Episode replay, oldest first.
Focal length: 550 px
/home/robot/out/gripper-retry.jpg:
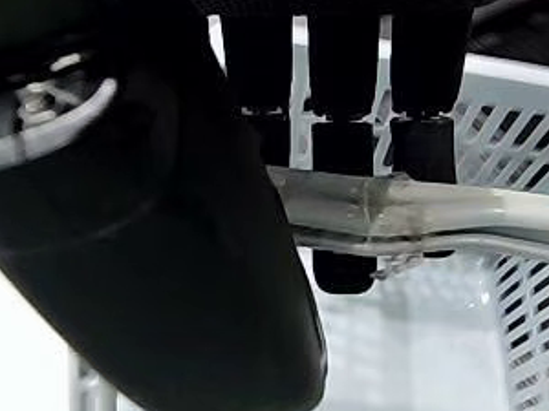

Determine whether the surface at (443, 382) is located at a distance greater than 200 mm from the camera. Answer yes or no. Yes
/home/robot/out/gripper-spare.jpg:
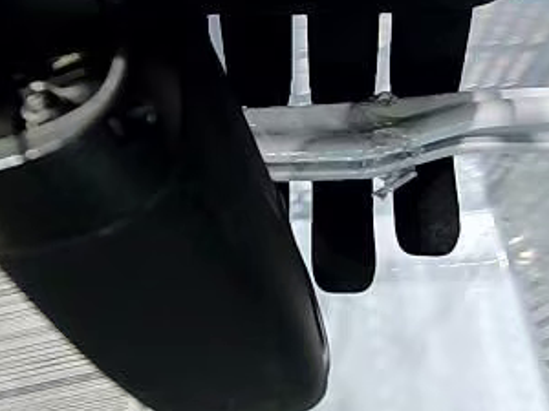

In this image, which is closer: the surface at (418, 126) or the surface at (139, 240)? surface at (139, 240)
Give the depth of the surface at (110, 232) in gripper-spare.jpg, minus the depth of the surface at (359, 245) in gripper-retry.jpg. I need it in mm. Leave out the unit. -42
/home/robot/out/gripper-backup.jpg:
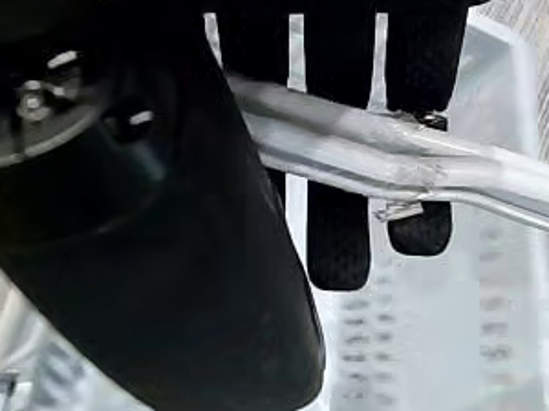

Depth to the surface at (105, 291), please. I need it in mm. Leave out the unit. 68
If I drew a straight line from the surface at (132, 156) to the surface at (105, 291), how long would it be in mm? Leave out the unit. 19
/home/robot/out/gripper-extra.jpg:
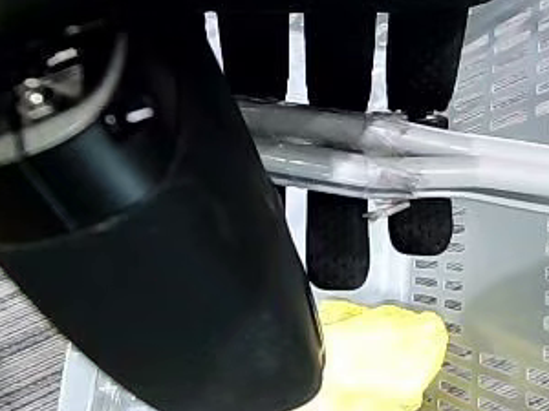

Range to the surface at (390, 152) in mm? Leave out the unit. 97
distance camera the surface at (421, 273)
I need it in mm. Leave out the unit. 439
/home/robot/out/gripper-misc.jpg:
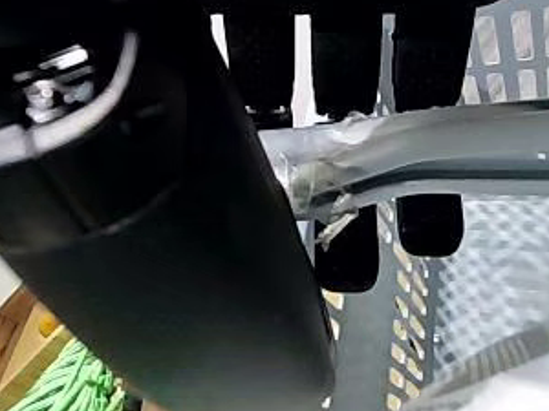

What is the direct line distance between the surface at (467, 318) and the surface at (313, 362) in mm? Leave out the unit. 321
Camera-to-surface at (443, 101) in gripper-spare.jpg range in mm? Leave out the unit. 105
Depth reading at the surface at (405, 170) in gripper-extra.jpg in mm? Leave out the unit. 97
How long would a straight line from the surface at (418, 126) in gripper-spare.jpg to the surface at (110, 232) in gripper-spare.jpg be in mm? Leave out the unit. 66
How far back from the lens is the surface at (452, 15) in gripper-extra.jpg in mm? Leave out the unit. 101
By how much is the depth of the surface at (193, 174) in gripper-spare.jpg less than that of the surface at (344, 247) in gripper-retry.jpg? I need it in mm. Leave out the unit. 41
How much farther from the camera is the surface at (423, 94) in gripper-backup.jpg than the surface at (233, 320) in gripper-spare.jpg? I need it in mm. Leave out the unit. 42
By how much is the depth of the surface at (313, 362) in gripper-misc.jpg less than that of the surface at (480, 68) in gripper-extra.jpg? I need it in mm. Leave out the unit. 292
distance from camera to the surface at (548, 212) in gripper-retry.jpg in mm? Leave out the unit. 106
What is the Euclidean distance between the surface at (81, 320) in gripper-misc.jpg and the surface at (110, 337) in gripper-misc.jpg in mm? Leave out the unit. 4
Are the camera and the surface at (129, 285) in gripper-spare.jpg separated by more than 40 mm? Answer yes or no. Yes
